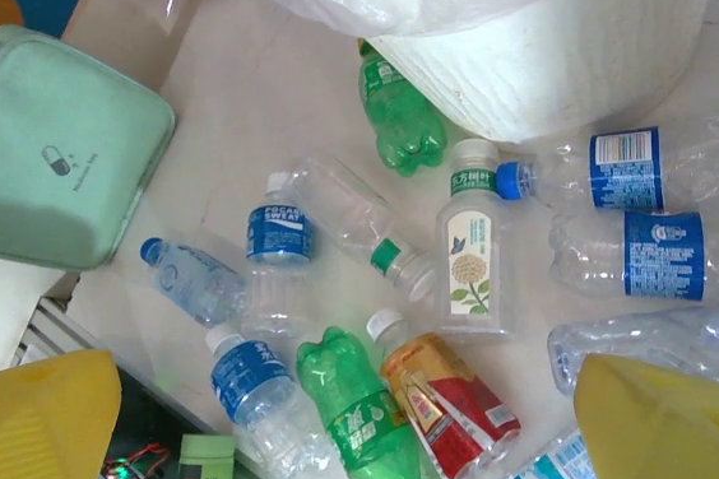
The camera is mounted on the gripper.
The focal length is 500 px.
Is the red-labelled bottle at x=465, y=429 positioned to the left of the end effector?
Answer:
nope
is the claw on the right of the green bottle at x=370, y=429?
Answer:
nope
